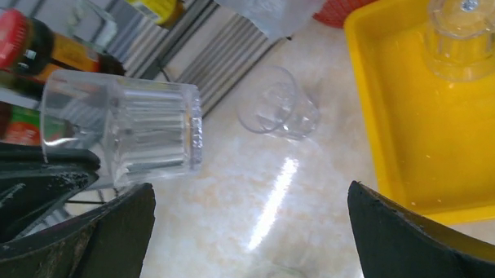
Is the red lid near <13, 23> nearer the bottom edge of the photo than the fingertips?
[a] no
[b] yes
[a]
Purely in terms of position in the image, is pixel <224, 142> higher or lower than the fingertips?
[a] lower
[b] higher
[b]
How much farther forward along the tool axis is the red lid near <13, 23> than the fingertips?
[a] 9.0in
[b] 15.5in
[a]
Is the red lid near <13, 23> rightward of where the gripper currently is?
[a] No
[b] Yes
[a]
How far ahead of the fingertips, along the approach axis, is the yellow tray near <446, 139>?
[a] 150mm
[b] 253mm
[a]
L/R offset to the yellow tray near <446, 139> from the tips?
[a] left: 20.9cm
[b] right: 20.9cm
[b]
